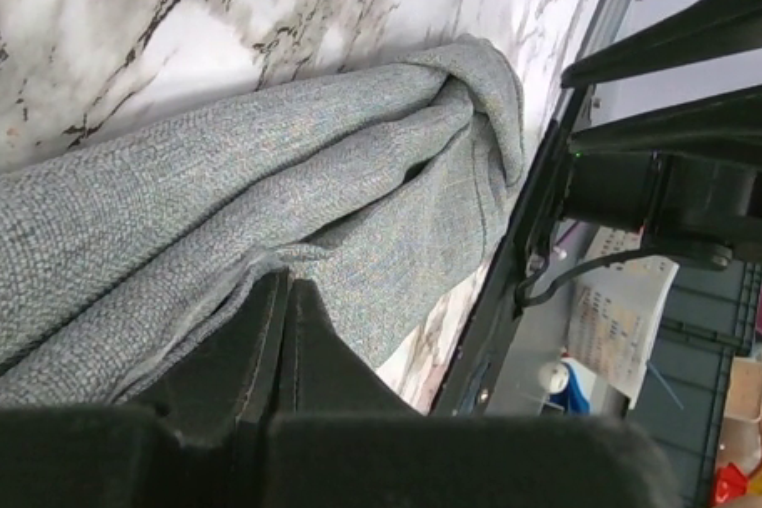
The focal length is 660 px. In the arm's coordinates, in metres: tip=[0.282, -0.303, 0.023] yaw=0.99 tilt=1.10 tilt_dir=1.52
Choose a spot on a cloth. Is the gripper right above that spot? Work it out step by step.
Cloth: at (57, 281)
Spot straight below the gripper: (257, 281)
Error right in the image ≈ -0.059 m
Error up in the image ≈ 0.031 m
Image right, in the arm's axes = (cos(yaw), sin(yaw)) = (cos(0.99), sin(0.99)) = (0.549, 0.836)
Image up, in the arm's axes = (-sin(yaw), cos(yaw)) = (-0.836, 0.549)
Move = error right × image right + error up × image up = -0.059 × (0.549, 0.836) + 0.031 × (-0.836, 0.549) = (-0.058, -0.032) m
Goal = tip + move = (0.282, -0.303) + (-0.058, -0.032) = (0.224, -0.335) m
Distance to move = √((-0.058)² + (-0.032)²) = 0.066 m
Lined up (within 0.02 m)? 0.066 ≥ 0.02, so no
